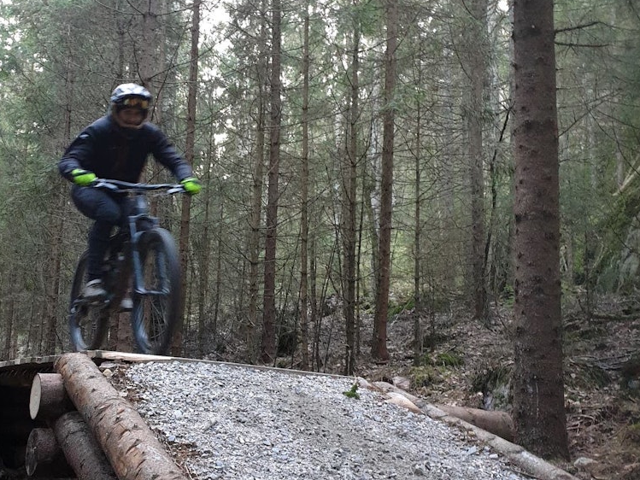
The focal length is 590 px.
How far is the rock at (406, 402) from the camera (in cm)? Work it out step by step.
Edges: (387, 397), (421, 410)
Real size ≈ 35.5 cm
Size in pixels = √((421 − 387)² + (410 − 397)²) = 36 px
Depth = focal length × real size / size in pixels = 590 × 35.5 / 36 = 581.8 cm
